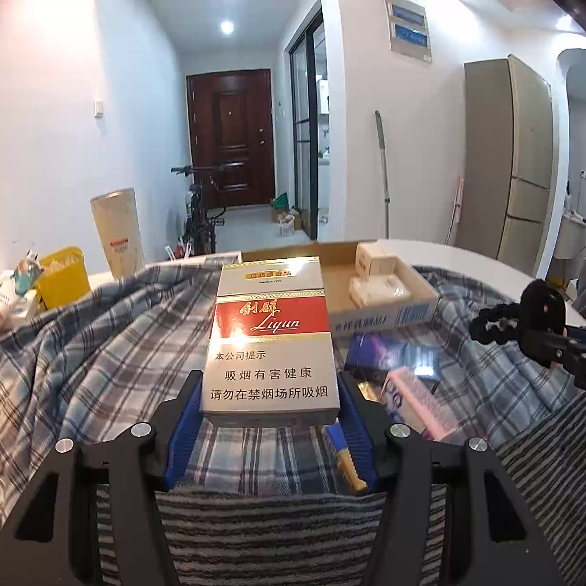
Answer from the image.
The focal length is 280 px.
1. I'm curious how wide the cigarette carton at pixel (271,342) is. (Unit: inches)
2.1
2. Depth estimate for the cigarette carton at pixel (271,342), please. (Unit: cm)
11.6
